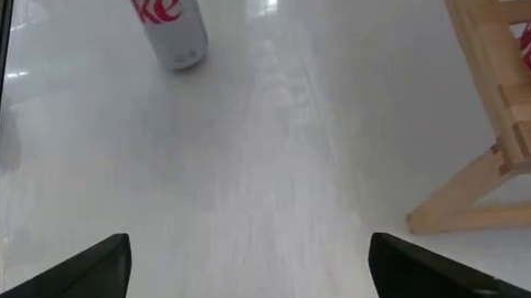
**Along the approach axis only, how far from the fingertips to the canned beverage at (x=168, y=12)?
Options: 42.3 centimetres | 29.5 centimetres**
29.5 centimetres

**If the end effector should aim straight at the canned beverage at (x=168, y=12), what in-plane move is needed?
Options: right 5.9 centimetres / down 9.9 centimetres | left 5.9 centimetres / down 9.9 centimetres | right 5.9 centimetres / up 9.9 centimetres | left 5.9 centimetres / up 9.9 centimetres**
left 5.9 centimetres / up 9.9 centimetres

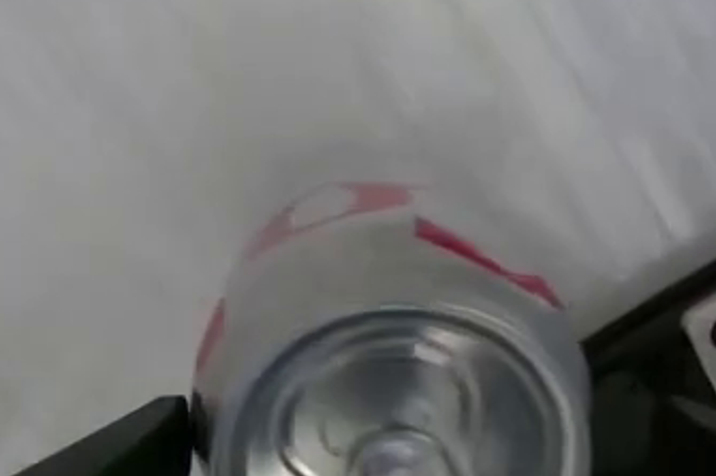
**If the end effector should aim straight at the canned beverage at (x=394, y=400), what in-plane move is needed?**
left 0.6 centimetres / up 1.1 centimetres

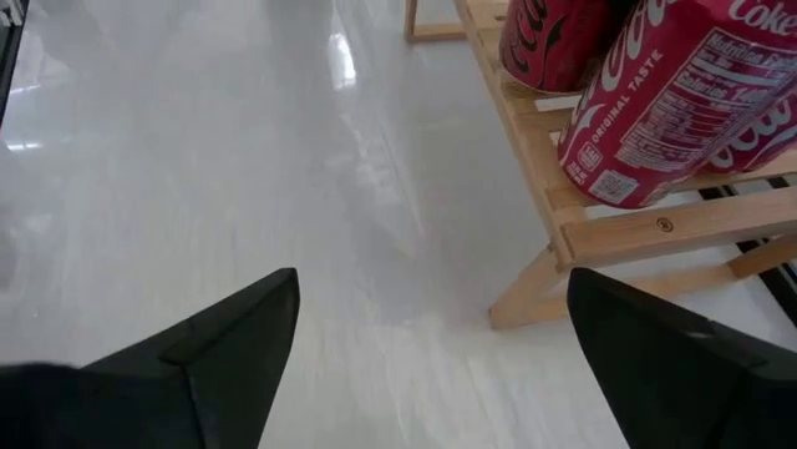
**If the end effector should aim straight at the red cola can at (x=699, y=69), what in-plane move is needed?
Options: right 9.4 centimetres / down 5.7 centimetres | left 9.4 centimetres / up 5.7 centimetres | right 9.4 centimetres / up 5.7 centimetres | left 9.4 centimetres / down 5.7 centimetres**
right 9.4 centimetres / up 5.7 centimetres

